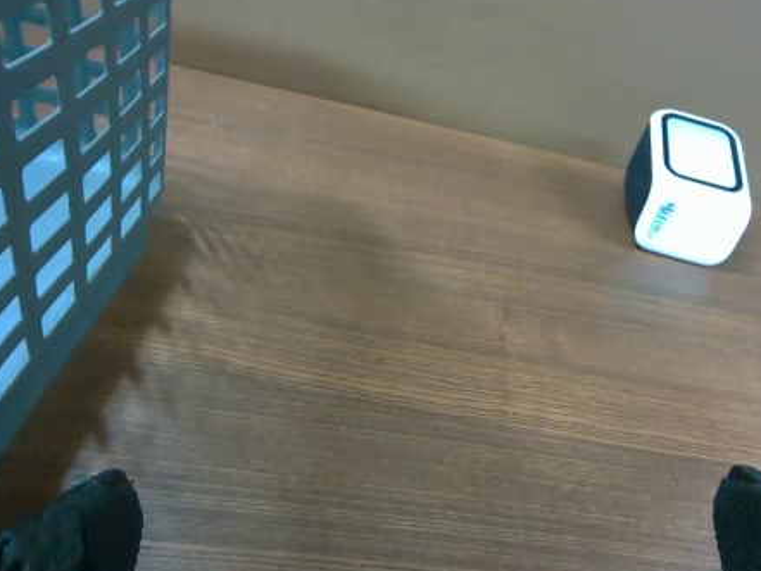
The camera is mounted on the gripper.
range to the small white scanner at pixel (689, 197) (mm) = 456
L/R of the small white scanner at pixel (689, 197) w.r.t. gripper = right
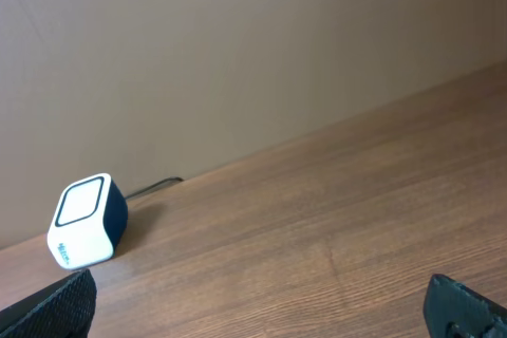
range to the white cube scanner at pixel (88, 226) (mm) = 468
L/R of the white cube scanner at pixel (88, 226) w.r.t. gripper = left
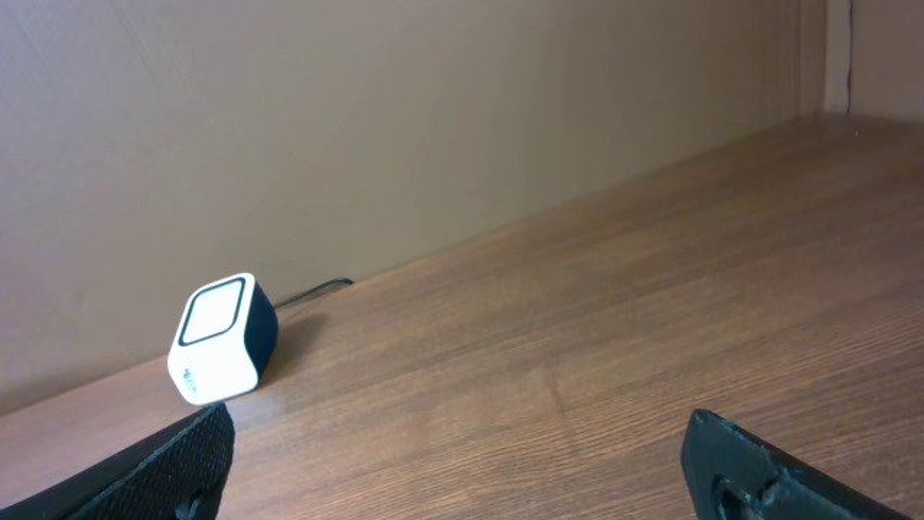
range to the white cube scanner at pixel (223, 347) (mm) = 467
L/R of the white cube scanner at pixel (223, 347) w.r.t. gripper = left
